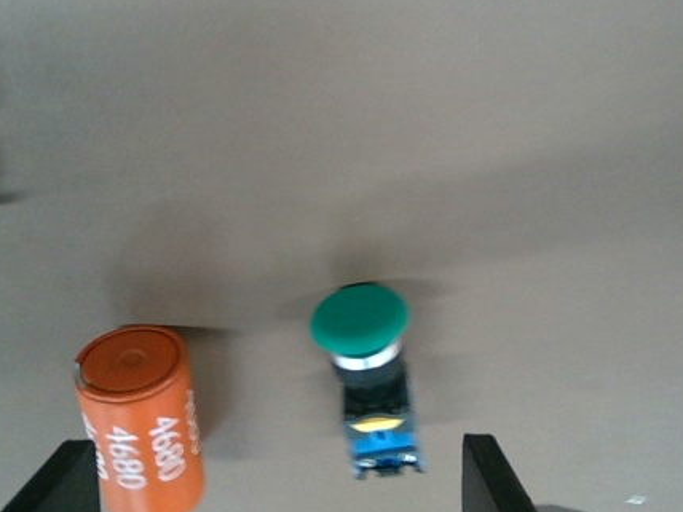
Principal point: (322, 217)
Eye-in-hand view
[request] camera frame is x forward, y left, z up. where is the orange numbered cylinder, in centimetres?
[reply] (23.9, 7.3, -6.5)
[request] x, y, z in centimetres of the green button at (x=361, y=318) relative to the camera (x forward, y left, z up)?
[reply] (23.7, -1.5, -3.8)
